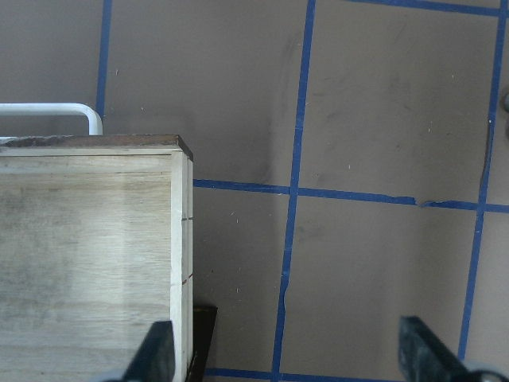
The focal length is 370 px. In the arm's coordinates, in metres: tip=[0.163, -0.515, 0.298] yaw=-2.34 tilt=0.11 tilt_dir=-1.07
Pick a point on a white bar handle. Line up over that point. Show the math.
White bar handle: pixel (8, 109)
Going straight down, the gripper lands at: (260, 237)
Error right in the picture ≈ -0.216 m
Error up in the picture ≈ 0.133 m
Picture right, in the arm's axes = (cos(yaw), sin(yaw)) = (cos(-2.34), sin(-2.34)) = (-0.696, -0.718)
Picture up, in the arm's axes = (-sin(yaw), cos(yaw)) = (0.718, -0.696)
Move = error right × picture right + error up × picture up = -0.216 × (-0.696, -0.718) + 0.133 × (0.718, -0.696) = (0.246, 0.063) m
New position = tip + move = (0.163, -0.515) + (0.246, 0.063) = (0.409, -0.452) m
Distance to move = √(0.246² + 0.063²) = 0.254 m
Lined up already (within 0.02 m)? 0.254 ≥ 0.02, so no
